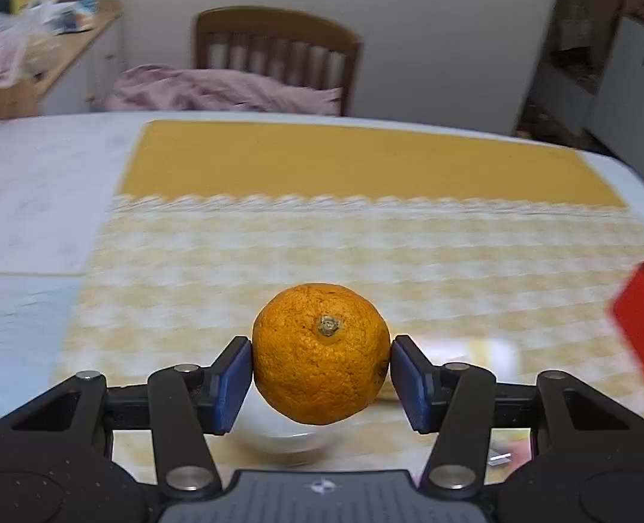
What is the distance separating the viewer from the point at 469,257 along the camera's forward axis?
0.43m

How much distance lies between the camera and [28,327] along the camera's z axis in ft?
0.98

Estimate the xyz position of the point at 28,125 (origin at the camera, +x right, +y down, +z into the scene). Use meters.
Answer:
(-0.415, -0.187, 0.516)

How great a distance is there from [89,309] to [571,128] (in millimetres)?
3036

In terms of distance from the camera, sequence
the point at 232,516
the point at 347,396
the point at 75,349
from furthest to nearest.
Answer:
the point at 75,349 > the point at 347,396 > the point at 232,516

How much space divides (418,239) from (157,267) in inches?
9.71

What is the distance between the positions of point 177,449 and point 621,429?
80 millimetres

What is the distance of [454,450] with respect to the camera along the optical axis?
69 mm

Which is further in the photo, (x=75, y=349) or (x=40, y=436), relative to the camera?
(x=75, y=349)

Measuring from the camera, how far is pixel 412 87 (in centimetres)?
128.6

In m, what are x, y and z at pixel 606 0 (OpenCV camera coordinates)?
(1.956, -1.754, 2.229)

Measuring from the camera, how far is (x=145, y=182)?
0.45 meters

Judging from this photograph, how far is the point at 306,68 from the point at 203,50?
0.28 meters

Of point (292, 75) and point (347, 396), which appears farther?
point (292, 75)

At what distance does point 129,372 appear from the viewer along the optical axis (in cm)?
28.9

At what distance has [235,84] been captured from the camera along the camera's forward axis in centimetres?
98.0

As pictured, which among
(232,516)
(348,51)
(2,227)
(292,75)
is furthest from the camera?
(292,75)

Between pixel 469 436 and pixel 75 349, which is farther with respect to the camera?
pixel 75 349

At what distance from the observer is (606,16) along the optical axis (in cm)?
226.5

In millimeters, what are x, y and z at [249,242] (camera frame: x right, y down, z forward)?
(-65, -17, 401)

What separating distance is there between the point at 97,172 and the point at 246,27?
76.3 cm

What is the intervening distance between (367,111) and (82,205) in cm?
106.4

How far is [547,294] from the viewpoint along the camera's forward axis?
40.2cm
